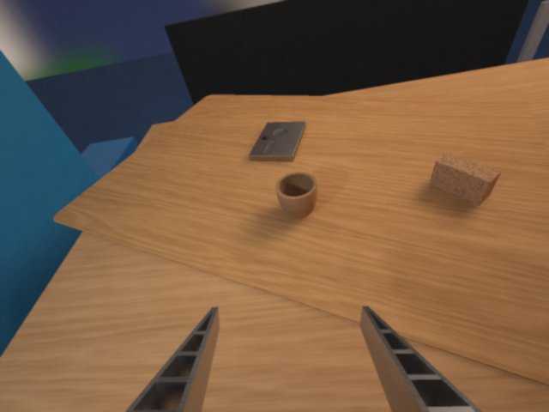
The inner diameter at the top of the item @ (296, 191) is 41 millimeters.
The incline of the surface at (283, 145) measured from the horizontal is 0 degrees.
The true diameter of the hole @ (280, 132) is 27 millimeters.
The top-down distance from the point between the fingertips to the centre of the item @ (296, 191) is 183 millimeters.
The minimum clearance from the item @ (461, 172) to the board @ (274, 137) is 188 millimeters.
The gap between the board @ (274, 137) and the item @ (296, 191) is 82 millimeters.
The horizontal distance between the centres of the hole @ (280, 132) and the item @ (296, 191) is 184 millimeters.
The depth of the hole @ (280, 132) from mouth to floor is 5 millimeters.
